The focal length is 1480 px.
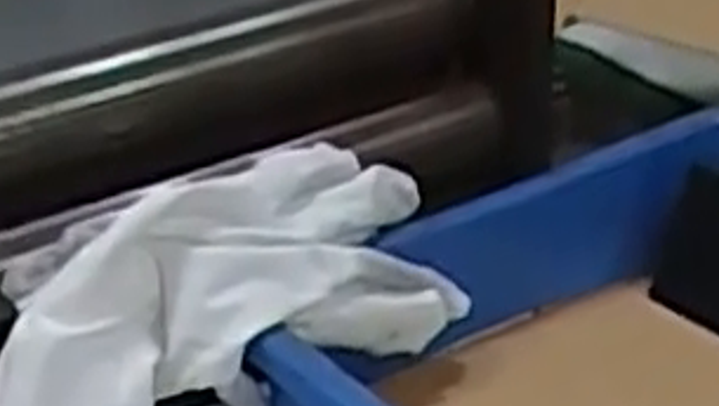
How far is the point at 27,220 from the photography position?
497 mm

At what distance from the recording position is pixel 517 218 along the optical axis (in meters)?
0.52

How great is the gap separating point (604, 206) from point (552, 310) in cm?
4.3

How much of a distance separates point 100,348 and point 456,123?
18.5 centimetres

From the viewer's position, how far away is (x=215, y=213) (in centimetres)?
46.1

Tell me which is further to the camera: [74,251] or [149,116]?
[149,116]

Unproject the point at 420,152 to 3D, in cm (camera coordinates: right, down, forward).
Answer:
(2.4, -1.9, 57.2)

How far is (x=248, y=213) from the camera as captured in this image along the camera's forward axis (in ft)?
1.52

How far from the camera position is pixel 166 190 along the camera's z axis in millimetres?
473

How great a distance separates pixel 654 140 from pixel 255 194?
0.16 m

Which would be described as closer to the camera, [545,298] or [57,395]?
[57,395]

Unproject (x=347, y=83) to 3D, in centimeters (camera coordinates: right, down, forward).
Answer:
(-0.4, -4.3, 54.5)

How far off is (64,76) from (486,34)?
158 millimetres

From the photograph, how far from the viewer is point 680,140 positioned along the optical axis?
1.788 ft

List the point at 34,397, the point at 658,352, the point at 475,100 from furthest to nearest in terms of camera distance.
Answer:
the point at 475,100
the point at 658,352
the point at 34,397

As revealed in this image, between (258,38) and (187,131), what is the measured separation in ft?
0.14

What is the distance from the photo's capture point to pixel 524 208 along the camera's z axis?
519mm

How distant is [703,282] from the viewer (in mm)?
515

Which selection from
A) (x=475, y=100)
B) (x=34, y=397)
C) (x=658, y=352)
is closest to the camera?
(x=34, y=397)

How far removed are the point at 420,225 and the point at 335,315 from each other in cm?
6.0

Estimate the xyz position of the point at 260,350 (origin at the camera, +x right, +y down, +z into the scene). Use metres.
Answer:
(-0.030, 0.044, 0.445)

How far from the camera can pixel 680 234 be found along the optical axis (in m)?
0.53
